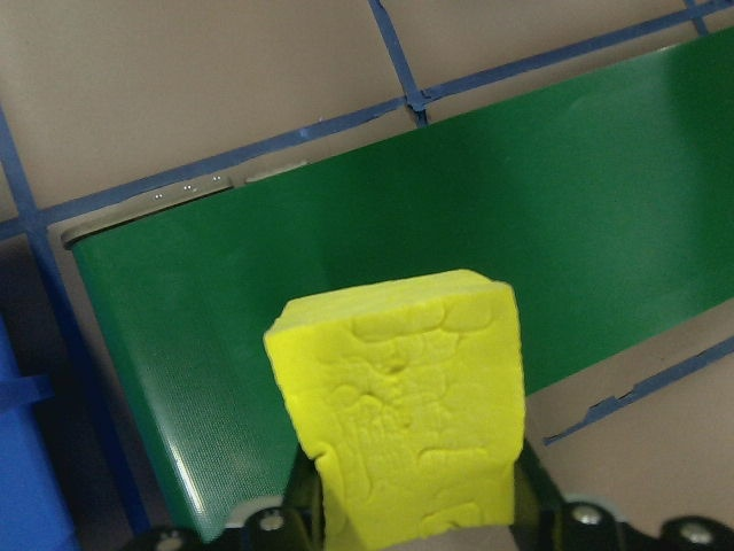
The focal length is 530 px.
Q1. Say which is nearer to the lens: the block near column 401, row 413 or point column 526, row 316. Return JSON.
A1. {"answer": "block near column 401, row 413"}

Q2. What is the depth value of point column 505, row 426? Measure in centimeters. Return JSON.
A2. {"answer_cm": 13.5}

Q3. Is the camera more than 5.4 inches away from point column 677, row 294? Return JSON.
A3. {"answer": true}

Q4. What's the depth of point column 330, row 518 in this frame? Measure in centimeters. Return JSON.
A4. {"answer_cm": 13.6}

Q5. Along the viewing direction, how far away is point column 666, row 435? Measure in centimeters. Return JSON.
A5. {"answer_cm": 34.8}

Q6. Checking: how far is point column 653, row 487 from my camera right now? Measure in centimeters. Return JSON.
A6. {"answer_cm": 34.2}

